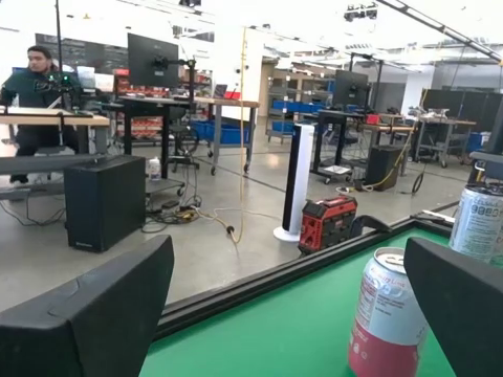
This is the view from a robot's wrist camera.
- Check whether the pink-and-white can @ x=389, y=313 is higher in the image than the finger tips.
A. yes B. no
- B. no
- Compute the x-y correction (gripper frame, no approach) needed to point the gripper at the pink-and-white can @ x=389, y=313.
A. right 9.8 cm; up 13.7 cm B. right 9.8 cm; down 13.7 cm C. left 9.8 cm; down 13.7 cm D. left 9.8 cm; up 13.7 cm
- B. right 9.8 cm; down 13.7 cm
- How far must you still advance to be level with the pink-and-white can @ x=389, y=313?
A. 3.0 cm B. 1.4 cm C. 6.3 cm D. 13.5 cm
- D. 13.5 cm
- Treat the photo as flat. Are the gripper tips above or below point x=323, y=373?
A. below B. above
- B. above
